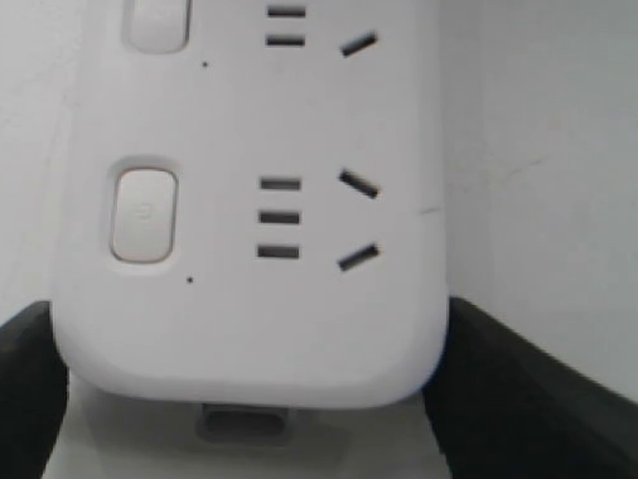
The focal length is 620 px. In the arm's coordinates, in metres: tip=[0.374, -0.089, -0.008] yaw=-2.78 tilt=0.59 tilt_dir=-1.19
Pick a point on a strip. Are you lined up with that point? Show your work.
Strip: at (245, 309)
Spot straight below the gripper: (251, 369)
Offset right in the image ~ -0.001 m
Offset up in the image ~ 0.010 m
Image right, in the arm's axes = (cos(yaw), sin(yaw)) = (cos(-2.78), sin(-2.78)) = (-0.935, -0.354)
Image up, in the arm's axes = (-sin(yaw), cos(yaw)) = (0.354, -0.935)
Move = offset right * image right + offset up * image up = -0.001 * (-0.935, -0.354) + 0.010 * (0.354, -0.935) = (0.004, -0.009) m
Target = tip + move = (0.374, -0.089) + (0.004, -0.009) = (0.378, -0.098) m
Length of the move = sqrt(0.004**2 + (-0.009)**2) = 0.010 m
Lined up (within 0.02 m)? 0.010 < 0.02, so yes
